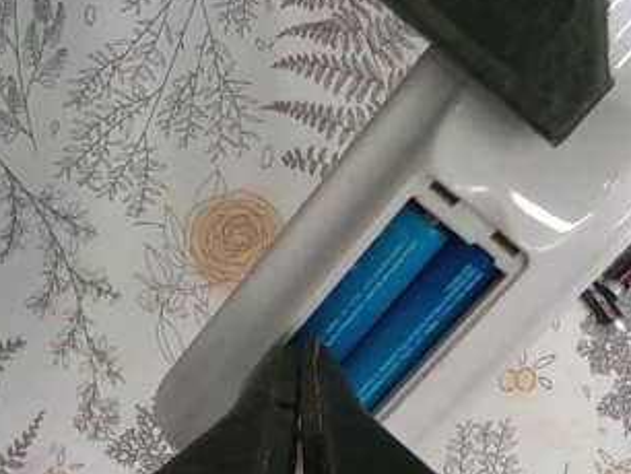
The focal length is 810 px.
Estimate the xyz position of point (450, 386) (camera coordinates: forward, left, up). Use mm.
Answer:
(143, -24, -27)

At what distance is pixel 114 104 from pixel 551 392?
217 mm

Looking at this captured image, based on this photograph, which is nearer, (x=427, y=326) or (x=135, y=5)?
(x=427, y=326)

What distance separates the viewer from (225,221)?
32.6 centimetres

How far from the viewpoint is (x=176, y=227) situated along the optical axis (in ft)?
1.057

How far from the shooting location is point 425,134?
0.442ft

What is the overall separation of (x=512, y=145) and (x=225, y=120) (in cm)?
21.1

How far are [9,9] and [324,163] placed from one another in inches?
5.45

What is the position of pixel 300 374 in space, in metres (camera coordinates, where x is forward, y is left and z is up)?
(0.126, 0.002, -0.021)

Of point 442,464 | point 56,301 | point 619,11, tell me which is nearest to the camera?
point 619,11

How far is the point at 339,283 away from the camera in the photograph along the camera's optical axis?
0.144 m

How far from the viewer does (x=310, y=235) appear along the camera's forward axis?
144mm

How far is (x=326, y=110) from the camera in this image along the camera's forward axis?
1.100ft

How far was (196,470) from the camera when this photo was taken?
0.282 ft

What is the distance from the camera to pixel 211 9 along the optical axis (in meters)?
0.330

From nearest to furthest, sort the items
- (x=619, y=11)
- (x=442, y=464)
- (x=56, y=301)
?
1. (x=619, y=11)
2. (x=56, y=301)
3. (x=442, y=464)

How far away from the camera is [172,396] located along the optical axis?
159 millimetres

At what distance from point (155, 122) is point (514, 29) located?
22.4 cm

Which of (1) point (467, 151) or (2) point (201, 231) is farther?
(2) point (201, 231)

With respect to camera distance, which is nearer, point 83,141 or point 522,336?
point 522,336

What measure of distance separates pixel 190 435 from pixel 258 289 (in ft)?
0.107

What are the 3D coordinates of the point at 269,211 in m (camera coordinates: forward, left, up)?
(0.329, 0.019, 0.010)
